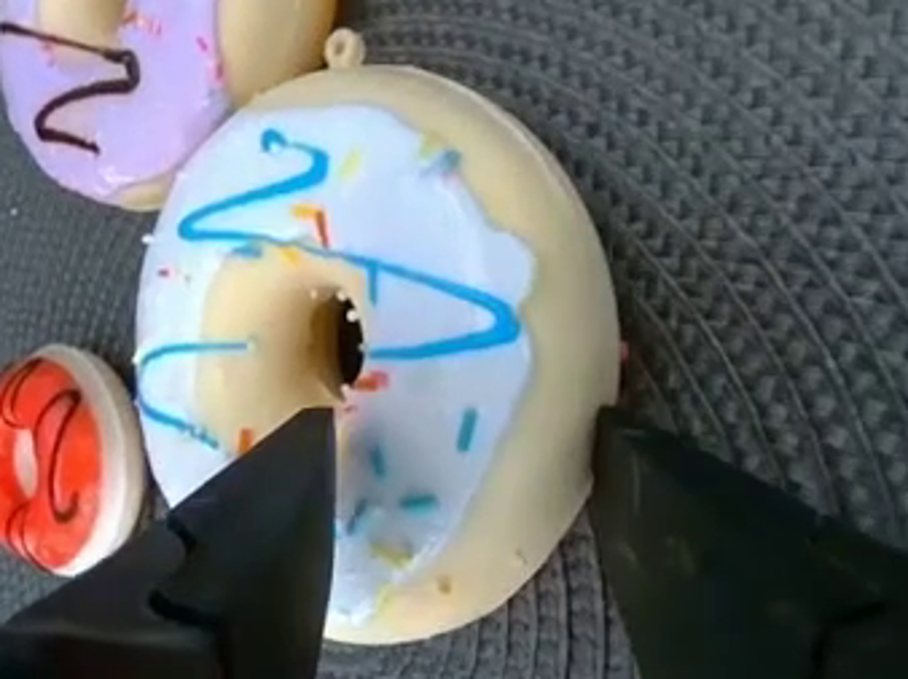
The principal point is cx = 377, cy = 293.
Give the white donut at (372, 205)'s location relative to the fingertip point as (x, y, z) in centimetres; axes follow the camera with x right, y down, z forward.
(-1.4, -3.0, 0.6)
